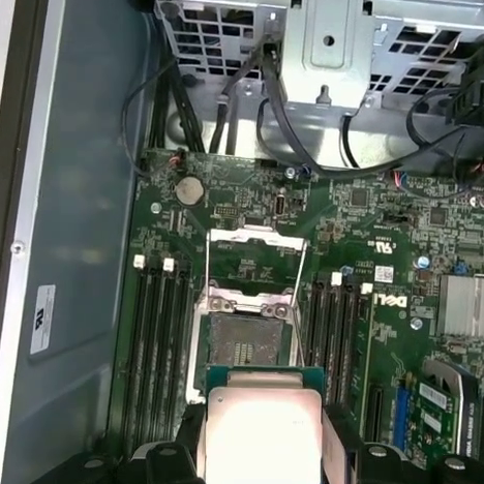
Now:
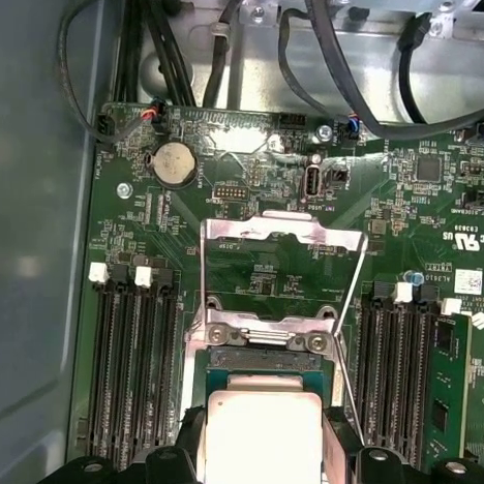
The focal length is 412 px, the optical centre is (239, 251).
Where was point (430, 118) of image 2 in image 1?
[363, 163]
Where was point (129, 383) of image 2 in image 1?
[156, 336]
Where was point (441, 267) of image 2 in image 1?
[366, 264]
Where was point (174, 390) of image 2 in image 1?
[185, 342]
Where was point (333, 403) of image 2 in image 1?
[291, 355]
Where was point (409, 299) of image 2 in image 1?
[339, 283]
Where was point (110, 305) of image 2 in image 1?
[145, 283]
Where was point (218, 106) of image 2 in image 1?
[220, 150]
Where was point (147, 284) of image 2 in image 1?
[171, 270]
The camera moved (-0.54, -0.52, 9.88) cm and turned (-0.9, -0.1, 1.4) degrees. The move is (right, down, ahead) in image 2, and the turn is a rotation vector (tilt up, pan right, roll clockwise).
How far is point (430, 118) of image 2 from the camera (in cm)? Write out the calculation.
Match in image 1: (363, 163)
Lens distortion: small
With the camera's turn undone = (363, 163) rotated by (0.9, 0.1, -1.4) degrees = (362, 153)
Disparity in x = 362 - 430 = -68 px
Pixels from centre = 362 - 239 = 123 px
Depth = (focal length · move right - pixels from centre · move ahead) / disparity = (412 · (-0.54) - 123 · 9.88) / (-68) = (-222.48 - 1215.24) / (-68) = -1437.72 / (-68) = 21.1 cm
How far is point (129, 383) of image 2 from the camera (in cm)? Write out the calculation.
Match in image 1: (156, 336)
Lens distortion: small
With the camera's turn undone = (156, 336) rotated by (0.9, 0.1, -1.4) degrees = (159, 331)
Disparity in y = 331 - 383 = -52 px
Pixels from centre = 331 - 251 = 80 px
Depth = (focal length · move down - pixels from centre · move ahead) / disparity = (412 · (-0.52) - 80 · 9.88) / (-52) = (-214.24 - 790.4) / (-52) = -1004.64 / (-52) = 19.3 cm
